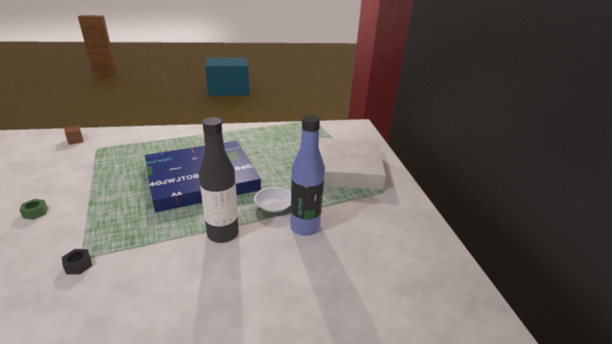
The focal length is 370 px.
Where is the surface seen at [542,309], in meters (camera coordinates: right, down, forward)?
(0.407, 0.236, 0.635)

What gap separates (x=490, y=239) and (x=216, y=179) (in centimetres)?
56.4

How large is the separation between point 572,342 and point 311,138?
52.1 centimetres

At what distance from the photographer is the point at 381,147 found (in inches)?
40.74

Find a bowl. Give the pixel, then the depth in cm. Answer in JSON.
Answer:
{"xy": [273, 199], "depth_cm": 79.7}

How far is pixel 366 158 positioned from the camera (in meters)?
0.89

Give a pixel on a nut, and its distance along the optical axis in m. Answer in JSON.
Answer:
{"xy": [33, 209], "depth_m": 0.712}

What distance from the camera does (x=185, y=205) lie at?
0.77 metres

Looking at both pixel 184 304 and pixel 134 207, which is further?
pixel 134 207

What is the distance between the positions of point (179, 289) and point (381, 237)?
1.232ft

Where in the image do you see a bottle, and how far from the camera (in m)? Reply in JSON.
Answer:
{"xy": [307, 181], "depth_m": 0.645}

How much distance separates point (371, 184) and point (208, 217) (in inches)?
14.90

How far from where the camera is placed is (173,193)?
753 millimetres

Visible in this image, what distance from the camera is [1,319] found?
53.2 cm

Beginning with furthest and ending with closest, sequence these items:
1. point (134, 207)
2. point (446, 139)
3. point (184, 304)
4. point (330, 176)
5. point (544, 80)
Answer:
point (446, 139) → point (330, 176) → point (134, 207) → point (544, 80) → point (184, 304)

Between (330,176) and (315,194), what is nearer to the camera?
(315,194)

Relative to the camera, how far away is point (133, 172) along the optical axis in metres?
0.87

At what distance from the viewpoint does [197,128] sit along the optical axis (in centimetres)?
108.6

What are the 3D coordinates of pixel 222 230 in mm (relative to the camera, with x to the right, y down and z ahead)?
(-151, 105, 667)

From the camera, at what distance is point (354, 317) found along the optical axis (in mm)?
561
